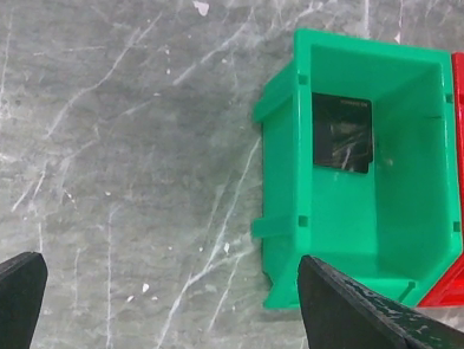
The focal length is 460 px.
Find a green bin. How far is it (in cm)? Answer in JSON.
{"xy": [377, 217], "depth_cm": 37.9}
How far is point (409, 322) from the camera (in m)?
0.09
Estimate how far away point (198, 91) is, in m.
0.36
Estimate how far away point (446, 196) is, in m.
0.31
